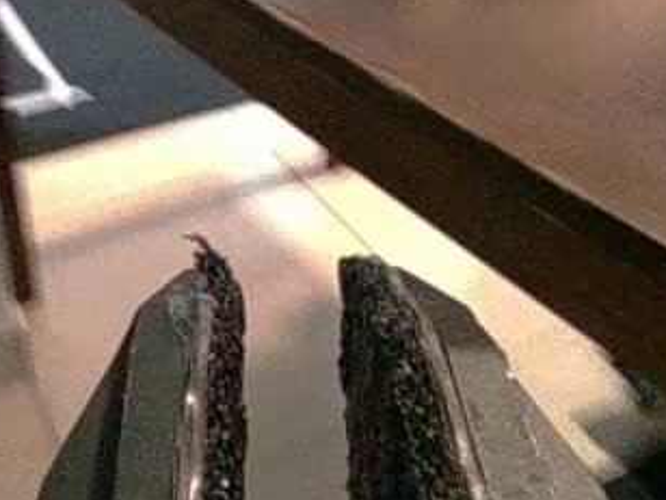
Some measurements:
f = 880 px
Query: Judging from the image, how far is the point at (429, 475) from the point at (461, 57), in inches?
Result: 13.2 in
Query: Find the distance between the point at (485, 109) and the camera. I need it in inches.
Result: 14.1 in
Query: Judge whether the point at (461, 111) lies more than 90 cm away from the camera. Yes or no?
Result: no
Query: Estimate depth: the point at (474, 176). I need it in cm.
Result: 34.5 cm
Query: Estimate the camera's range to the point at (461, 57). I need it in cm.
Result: 39.2 cm
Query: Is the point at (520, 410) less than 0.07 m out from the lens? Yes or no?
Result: no
